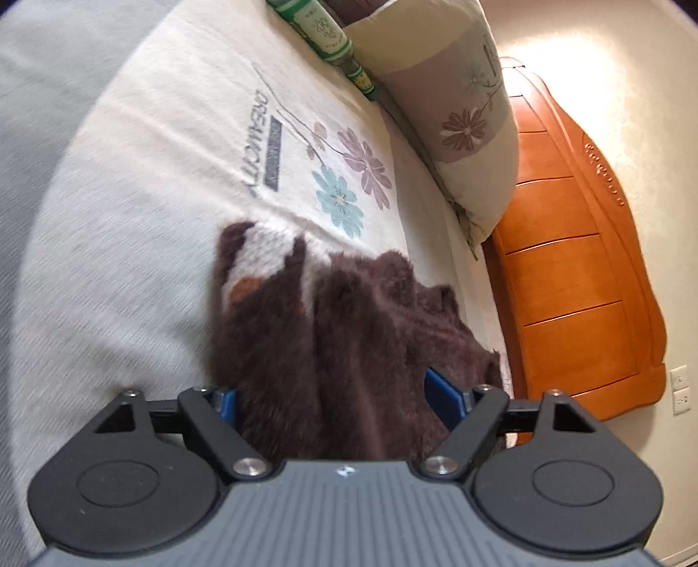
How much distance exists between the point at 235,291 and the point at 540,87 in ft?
5.207

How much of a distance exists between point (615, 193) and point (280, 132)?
1209 mm

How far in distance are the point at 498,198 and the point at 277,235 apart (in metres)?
0.733

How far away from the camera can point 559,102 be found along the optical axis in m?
1.045

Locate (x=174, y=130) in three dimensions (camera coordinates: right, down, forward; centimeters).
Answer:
(-9.5, -9.0, 14.2)

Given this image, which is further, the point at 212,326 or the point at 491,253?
the point at 491,253

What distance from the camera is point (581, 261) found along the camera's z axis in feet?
2.846

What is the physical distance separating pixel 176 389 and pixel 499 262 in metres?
1.085

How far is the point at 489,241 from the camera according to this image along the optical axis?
1.045 m

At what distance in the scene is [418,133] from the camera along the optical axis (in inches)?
21.67

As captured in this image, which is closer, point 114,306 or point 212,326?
point 114,306

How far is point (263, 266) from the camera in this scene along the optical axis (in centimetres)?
13.8

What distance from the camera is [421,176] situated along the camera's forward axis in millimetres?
561

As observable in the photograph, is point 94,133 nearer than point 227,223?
Yes

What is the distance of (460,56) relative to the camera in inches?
16.81

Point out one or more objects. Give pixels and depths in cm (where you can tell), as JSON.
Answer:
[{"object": "green bottle", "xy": [323, 31], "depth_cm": 30.7}, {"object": "fuzzy dark brown sweater", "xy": [349, 331]}, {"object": "orange wooden headboard", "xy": [588, 261], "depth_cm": 85.5}, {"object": "bed sheet", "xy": [130, 217], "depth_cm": 11.4}, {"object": "flowered pillow", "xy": [471, 130], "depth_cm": 55.1}]

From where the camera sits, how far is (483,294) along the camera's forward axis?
81.2 cm

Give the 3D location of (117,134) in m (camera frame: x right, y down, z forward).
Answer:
(-0.106, -0.074, 0.107)
